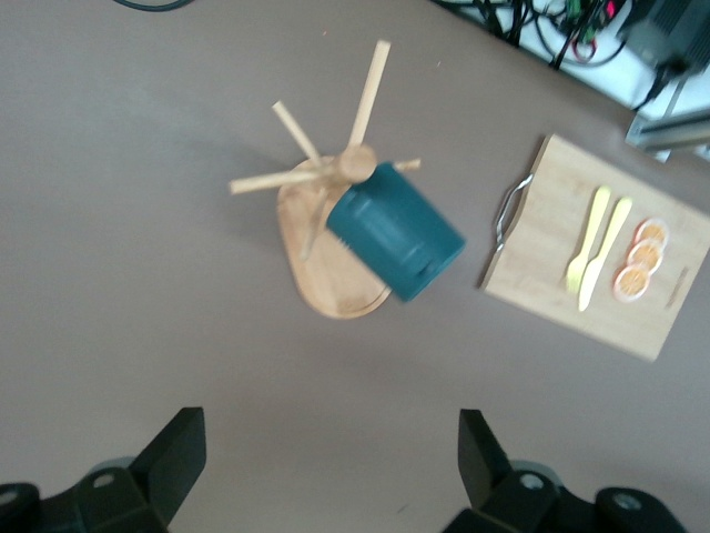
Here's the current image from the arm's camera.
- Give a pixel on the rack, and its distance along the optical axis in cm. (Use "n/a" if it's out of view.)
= x=323, y=281, 58 centimetres
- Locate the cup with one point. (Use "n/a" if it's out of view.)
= x=394, y=232
